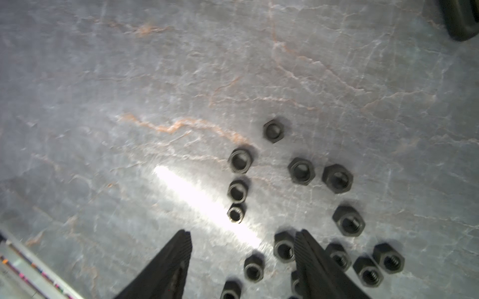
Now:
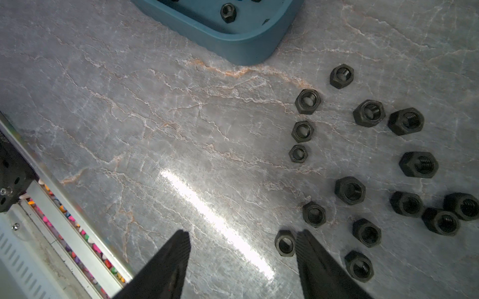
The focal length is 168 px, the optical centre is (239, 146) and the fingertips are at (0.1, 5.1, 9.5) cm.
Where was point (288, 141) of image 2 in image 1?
[226, 199]
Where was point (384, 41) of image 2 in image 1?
[319, 85]
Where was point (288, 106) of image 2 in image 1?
[224, 162]
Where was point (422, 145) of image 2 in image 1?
[355, 198]
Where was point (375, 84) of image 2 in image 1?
[309, 135]
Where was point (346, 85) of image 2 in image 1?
[279, 139]
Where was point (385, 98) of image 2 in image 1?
[320, 150]
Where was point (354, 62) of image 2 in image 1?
[287, 112]
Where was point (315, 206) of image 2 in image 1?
[253, 265]
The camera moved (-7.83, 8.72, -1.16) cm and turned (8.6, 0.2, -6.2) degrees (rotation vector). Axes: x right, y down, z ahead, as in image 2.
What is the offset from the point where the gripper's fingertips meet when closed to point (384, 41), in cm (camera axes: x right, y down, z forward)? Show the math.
Same point in image 1: (319, 85)
Lens distortion: small
With the camera's turn undone = (319, 85) rotated by (-8.6, -0.2, 6.2) degrees = (320, 121)
Shift in y = 121 - 41 = 80 px
Pixels from centre = 121 - 146 = -25 px
Depth = (focal length · move down - pixels from centre · move ahead) / shift = (168 · 8.72 - (-25) · (-1.16)) / 80 = (1464.96 - 29) / 80 = 1435.96 / 80 = 17.9 cm
Right of the camera ≈ 15.5 cm
Down from the camera ≈ -10.5 cm
From the fingertips = (right, down, depth) - fingertips = (15.5, -10.5, 17.9) - (0.1, 5.1, 9.5) = (15.4, -15.6, 8.4) cm
Between the fingers? no
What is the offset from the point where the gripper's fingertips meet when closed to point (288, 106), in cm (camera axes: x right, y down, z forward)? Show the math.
Same point in image 1: (224, 162)
Lens distortion: small
With the camera's turn undone = (224, 162) rotated by (-8.6, -0.2, 6.2) degrees = (220, 186)
Shift in y = 186 - 106 = 80 px
Pixels from centre = 186 - 146 = 40 px
Depth = (focal length · move down - pixels from centre · move ahead) / shift = (168 · 8.72 - 40 · (-1.16)) / 80 = (1464.96 - (-46.4)) / 80 = 1511.36 / 80 = 18.9 cm
Right of the camera ≈ 5.4 cm
Down from the camera ≈ -4.2 cm
From the fingertips = (right, down, depth) - fingertips = (5.4, -4.2, 18.9) - (0.1, 5.1, 9.5) = (5.3, -9.3, 9.4) cm
Between the fingers? no
